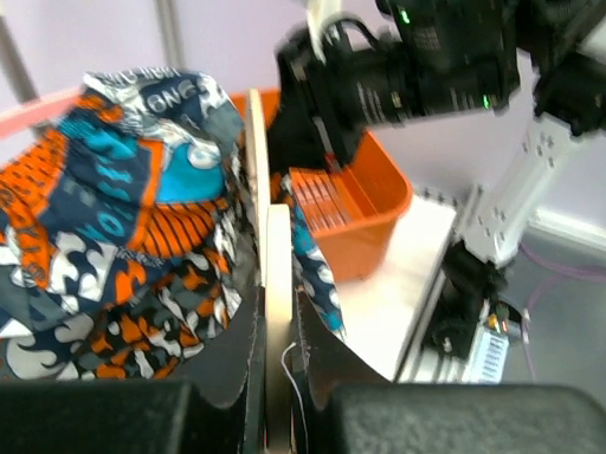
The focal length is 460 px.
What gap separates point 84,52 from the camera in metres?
0.861

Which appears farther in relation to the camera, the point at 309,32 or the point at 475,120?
the point at 475,120

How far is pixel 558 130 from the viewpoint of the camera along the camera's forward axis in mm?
501

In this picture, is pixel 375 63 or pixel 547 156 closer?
pixel 375 63

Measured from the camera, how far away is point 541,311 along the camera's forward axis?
29.46 inches

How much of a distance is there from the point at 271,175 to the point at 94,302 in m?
0.246

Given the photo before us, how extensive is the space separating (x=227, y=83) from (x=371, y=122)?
31.92 inches

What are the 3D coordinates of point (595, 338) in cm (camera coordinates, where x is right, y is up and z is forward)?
(45.3, -17.3, 71.7)

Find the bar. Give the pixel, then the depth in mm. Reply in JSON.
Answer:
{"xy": [276, 283], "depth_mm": 117}

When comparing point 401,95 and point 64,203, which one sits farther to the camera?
point 64,203

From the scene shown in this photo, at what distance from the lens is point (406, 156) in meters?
0.982

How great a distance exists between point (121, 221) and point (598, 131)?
1.638ft

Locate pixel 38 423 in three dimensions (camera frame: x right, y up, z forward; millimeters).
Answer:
(-19, -14, 31)

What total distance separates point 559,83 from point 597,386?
44.8 centimetres

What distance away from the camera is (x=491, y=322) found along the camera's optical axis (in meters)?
0.727

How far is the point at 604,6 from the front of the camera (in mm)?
287

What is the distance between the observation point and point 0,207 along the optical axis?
0.421 meters

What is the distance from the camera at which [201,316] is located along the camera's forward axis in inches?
21.16
